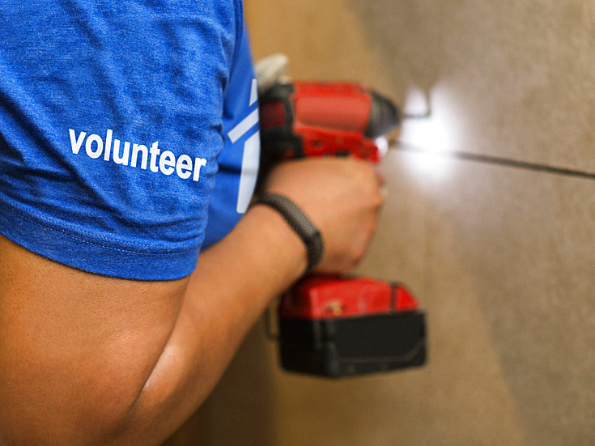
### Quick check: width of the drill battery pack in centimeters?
7.2 cm.

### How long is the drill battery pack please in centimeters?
10.8 cm.

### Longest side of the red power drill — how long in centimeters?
22.3 cm.

